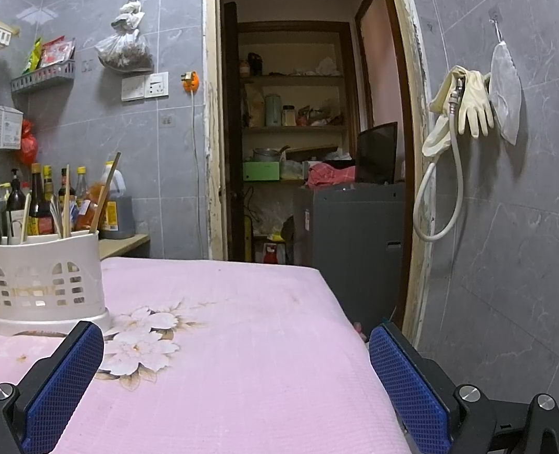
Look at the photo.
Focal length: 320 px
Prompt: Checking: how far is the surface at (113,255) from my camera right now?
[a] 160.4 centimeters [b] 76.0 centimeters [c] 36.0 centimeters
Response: [b]

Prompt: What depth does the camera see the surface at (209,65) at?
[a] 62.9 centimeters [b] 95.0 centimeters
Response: [b]

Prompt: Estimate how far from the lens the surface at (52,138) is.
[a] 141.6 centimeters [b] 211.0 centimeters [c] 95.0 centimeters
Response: [c]

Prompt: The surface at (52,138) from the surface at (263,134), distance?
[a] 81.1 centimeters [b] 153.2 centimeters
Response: [b]

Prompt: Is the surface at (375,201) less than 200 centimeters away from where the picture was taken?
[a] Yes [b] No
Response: [a]

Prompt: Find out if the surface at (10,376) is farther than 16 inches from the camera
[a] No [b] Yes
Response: [a]

